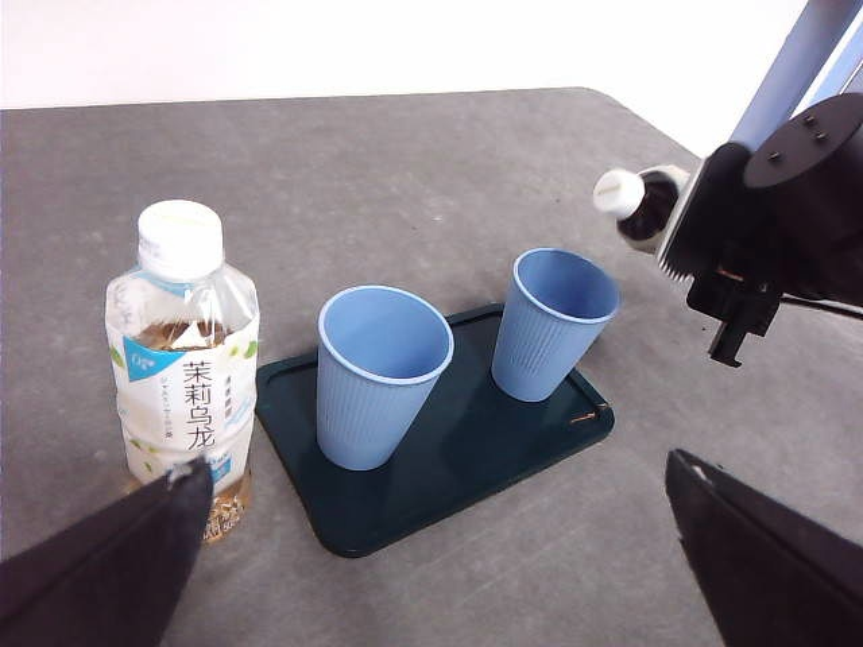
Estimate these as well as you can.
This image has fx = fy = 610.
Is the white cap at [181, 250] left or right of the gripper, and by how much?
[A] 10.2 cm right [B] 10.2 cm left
[B] 10.2 cm left
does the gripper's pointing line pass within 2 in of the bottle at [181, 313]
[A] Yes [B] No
[B] No
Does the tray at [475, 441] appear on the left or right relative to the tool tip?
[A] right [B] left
[A] right
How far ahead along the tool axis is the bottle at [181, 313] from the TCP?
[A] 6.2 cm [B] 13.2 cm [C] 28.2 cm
[B] 13.2 cm
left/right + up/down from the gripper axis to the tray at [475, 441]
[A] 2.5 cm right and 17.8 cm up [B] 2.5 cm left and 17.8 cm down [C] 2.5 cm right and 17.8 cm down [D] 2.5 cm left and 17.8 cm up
[C] 2.5 cm right and 17.8 cm down
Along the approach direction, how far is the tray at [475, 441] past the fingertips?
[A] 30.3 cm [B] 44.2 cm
[A] 30.3 cm
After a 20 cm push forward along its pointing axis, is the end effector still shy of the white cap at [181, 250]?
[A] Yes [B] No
[B] No
